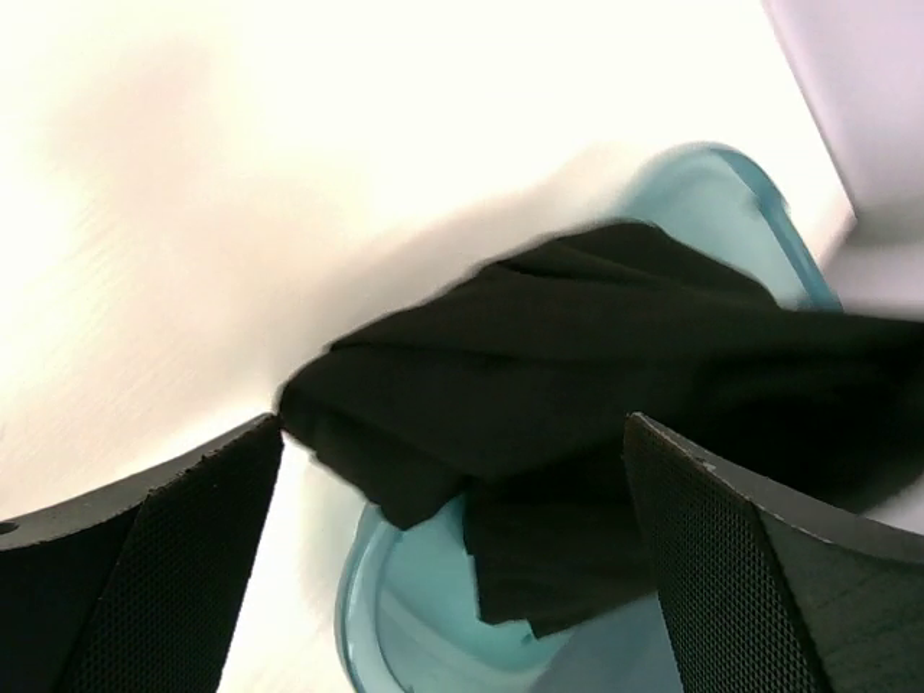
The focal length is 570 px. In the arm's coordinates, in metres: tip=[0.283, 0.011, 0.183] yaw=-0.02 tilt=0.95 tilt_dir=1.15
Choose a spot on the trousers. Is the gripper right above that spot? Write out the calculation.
Trousers: pixel (605, 347)
Going straight down, the gripper lands at: (332, 392)
Offset right in the image ≈ 0.098 m
Offset up in the image ≈ 0.020 m
Image right, in the arm's axes = (cos(yaw), sin(yaw)) = (cos(-0.02), sin(-0.02)) = (1.000, -0.020)
Image up, in the arm's axes = (-sin(yaw), cos(yaw)) = (0.020, 1.000)
Move = offset right · image right + offset up · image up = 0.098 · (1.000, -0.020) + 0.020 · (0.020, 1.000) = (0.098, 0.018) m
Target = tip + move = (0.283, 0.011) + (0.098, 0.018) = (0.381, 0.029) m
Distance to move = √(0.098² + 0.018²) = 0.100 m
Lined up (within 0.02 m)? 0.100 ≥ 0.02, so no
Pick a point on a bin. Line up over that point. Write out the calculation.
Bin: pixel (722, 181)
Going straight down, the gripper lands at: (332, 392)
Offset right in the image ≈ 0.234 m
Offset up in the image ≈ 0.118 m
Image right, in the arm's axes = (cos(yaw), sin(yaw)) = (cos(-0.02), sin(-0.02)) = (1.000, -0.020)
Image up, in the arm's axes = (-sin(yaw), cos(yaw)) = (0.020, 1.000)
Move = offset right · image right + offset up · image up = 0.234 · (1.000, -0.020) + 0.118 · (0.020, 1.000) = (0.236, 0.113) m
Target = tip + move = (0.283, 0.011) + (0.236, 0.113) = (0.519, 0.124) m
Distance to move = √(0.236² + 0.113²) = 0.262 m
Lined up to begin with (within 0.02 m)? 0.262 ≥ 0.02, so no
